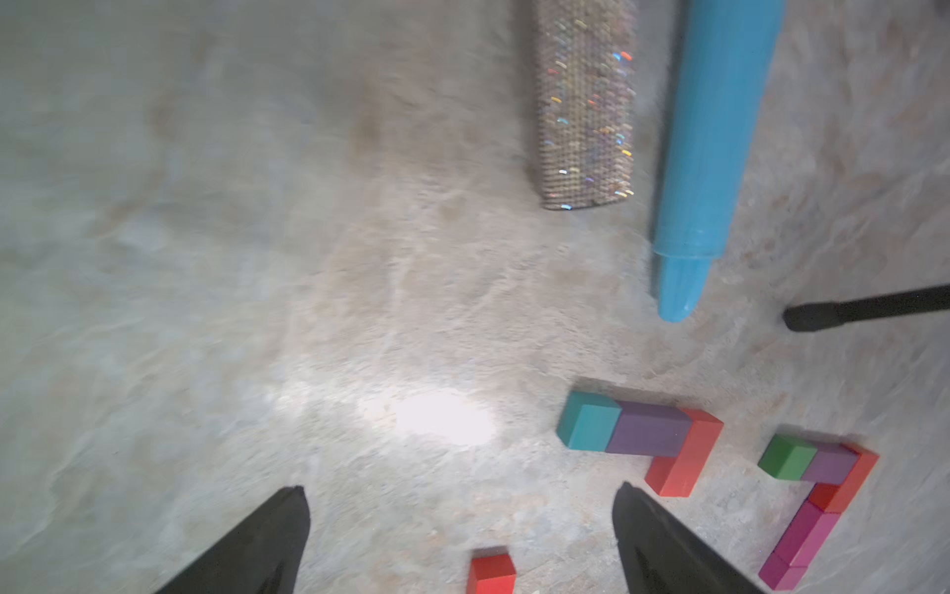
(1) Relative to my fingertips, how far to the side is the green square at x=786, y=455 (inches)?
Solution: 9.9 in to the right.
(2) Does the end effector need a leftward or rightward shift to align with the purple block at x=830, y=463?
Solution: Right.
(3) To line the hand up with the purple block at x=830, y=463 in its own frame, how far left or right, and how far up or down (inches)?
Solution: 11.9 in to the right, 5.5 in down.
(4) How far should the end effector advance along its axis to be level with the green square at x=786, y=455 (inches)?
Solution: About 4.7 in.
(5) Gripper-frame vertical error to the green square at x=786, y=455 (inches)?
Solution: 4.8 in down.
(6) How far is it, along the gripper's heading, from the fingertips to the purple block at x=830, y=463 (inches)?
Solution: About 5.0 in.
